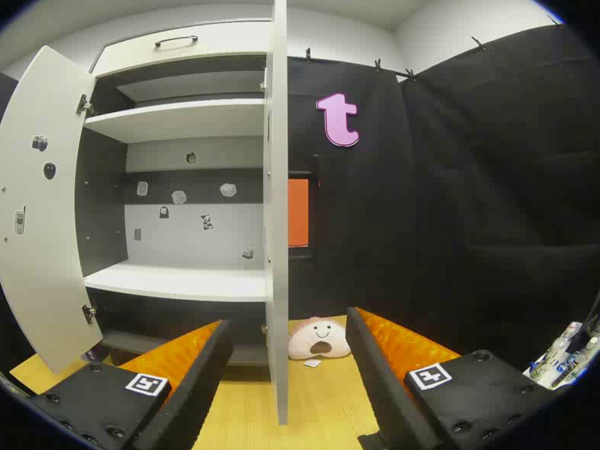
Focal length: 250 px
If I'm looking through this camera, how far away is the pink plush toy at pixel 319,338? about 67.8 cm
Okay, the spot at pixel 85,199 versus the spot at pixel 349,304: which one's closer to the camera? the spot at pixel 85,199
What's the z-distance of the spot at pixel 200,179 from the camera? about 71.5 cm
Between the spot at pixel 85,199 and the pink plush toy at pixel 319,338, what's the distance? about 78.9 cm
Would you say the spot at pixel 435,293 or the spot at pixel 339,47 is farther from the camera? the spot at pixel 339,47
